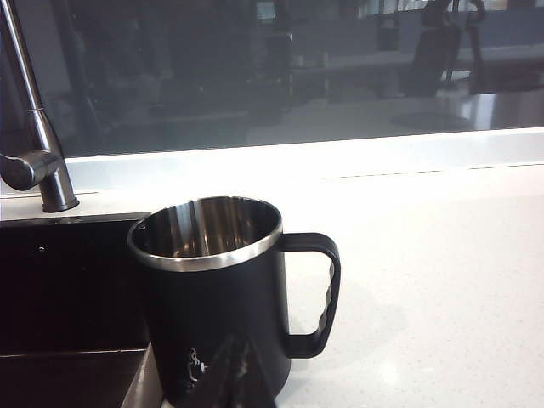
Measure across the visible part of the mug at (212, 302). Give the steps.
Real size ≈ 10.8 cm
Endpoints: (143, 302), (337, 302)
Apparent size = 337 - 143 = 194 px
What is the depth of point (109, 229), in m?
0.476
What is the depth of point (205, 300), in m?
0.188
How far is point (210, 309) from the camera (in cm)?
19.1
